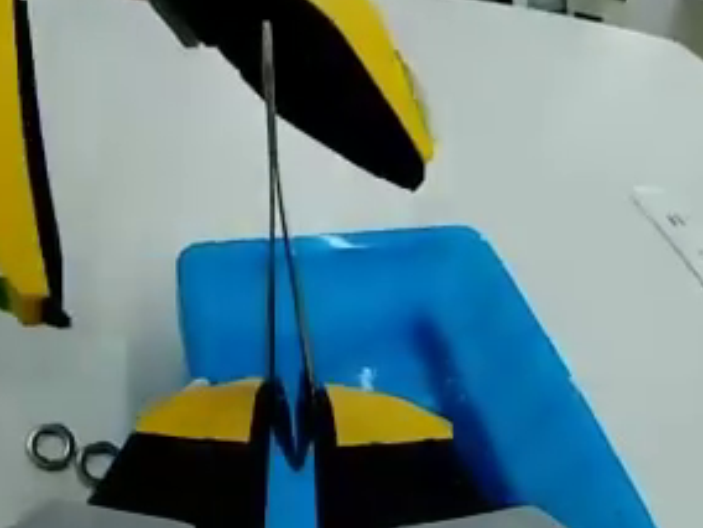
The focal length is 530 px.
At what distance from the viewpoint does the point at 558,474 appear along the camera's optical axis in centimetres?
16.6

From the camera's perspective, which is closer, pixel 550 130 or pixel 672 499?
pixel 672 499

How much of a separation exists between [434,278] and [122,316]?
0.133 m

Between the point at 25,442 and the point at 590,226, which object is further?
the point at 590,226

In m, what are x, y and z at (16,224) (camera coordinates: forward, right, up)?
(0.059, -0.044, 0.003)

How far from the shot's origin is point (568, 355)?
0.245m

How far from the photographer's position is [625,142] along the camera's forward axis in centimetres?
43.5

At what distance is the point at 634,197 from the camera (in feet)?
1.202

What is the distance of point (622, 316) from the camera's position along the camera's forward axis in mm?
271

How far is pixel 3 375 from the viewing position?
0.172 metres

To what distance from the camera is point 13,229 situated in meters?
0.059

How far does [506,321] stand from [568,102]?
361mm

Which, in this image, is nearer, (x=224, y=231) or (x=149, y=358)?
(x=149, y=358)

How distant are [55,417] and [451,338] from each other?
0.536 ft

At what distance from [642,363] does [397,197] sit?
6.82 inches

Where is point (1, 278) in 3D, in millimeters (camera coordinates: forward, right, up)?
(58, -46, -4)

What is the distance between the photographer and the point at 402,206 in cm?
30.2
